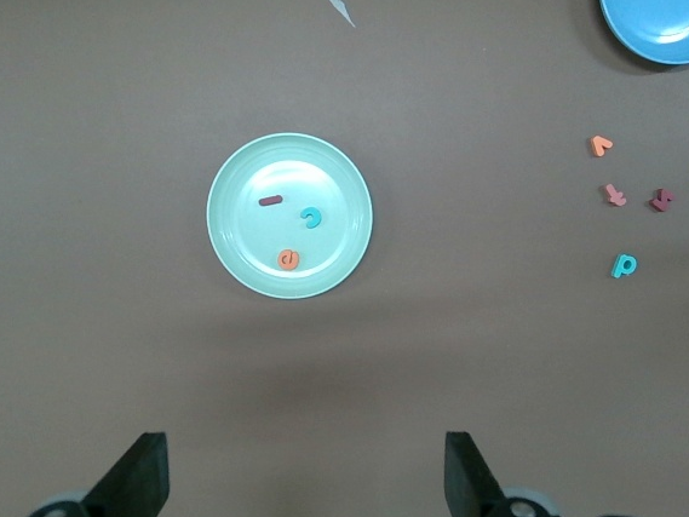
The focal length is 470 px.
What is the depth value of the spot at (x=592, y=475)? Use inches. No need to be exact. About 25 in
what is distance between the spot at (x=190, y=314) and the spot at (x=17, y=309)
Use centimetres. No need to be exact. About 22 cm
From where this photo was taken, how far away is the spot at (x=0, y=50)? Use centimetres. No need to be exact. About 55 cm
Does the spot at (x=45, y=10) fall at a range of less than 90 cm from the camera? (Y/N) Y
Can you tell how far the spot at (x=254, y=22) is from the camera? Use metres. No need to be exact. About 0.56 m
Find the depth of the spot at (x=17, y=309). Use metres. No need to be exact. About 0.58 m
